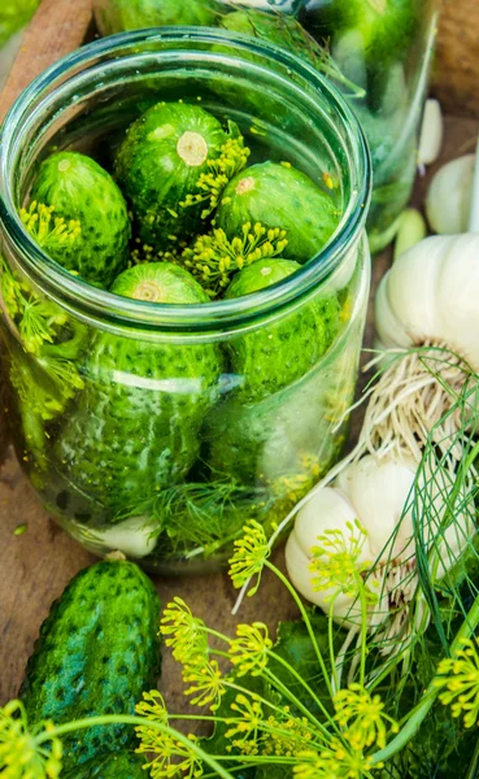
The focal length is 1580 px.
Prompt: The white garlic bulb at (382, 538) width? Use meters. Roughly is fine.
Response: 0.06 meters

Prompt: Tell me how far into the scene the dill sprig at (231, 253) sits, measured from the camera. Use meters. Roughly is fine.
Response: 0.44 meters

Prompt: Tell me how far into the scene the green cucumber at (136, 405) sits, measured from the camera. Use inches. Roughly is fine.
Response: 16 inches

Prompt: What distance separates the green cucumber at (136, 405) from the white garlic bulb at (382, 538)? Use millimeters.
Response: 98 millimeters

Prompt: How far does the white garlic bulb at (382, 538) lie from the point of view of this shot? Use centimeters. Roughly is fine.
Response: 47 centimeters

